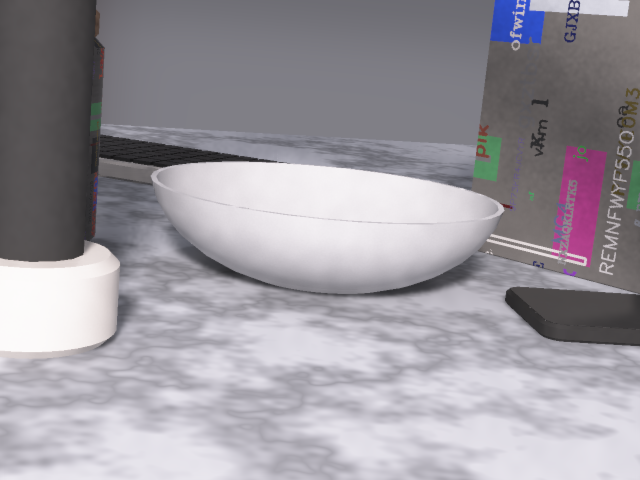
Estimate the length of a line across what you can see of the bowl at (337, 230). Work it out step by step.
Actual size ≈ 16.0 cm
Edges: (166, 215), (483, 243)
Size in the image = √((483 − 166)² + (243 − 215)²) = 318 px
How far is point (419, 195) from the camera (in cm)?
63.0
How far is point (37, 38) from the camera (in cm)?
37.6
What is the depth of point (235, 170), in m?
0.630
